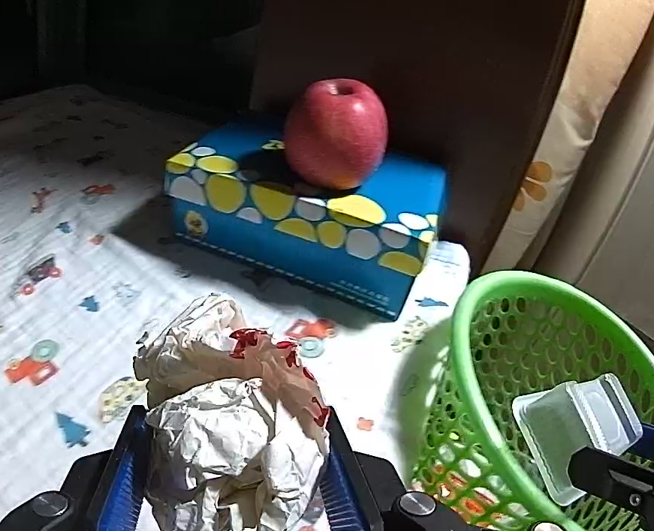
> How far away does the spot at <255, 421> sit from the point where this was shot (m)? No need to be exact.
Approx. 0.09 m
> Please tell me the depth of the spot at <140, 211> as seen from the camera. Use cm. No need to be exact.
Approx. 44 cm
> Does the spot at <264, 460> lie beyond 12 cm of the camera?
No
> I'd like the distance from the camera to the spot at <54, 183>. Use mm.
Approx. 448 mm
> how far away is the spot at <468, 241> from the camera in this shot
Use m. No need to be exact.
Approx. 0.49 m
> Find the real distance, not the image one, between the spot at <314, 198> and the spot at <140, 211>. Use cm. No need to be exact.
Approx. 20 cm
